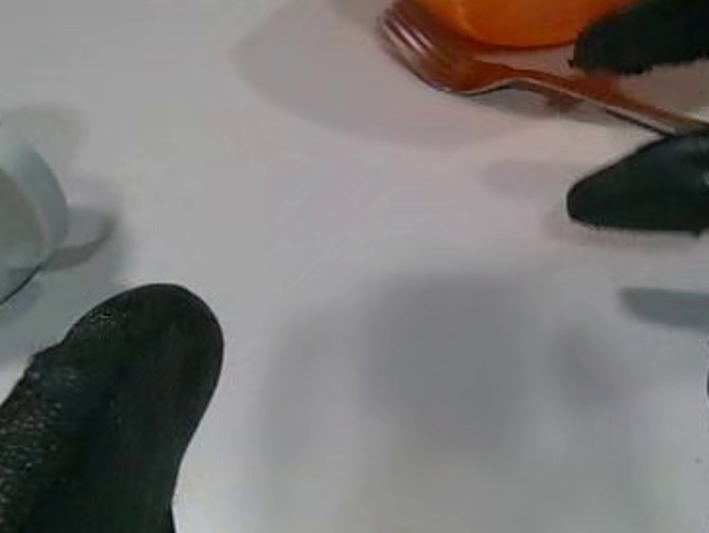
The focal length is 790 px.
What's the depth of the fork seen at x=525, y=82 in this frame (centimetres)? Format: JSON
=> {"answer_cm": 31.9}
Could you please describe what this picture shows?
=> A gripper with black fingers is over a pale surface, with a fork beside an orange object at the top and part of a white rounded object at the left edge.
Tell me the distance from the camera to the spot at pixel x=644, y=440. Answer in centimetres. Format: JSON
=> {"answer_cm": 20.3}
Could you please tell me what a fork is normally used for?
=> A fork is normally used for picking up and eating food.
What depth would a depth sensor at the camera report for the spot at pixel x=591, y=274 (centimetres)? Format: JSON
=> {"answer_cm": 24.4}
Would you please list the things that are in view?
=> In view are a fork, part of an orange object, part of a white rounded object, black gripper fingers and a pale surface.
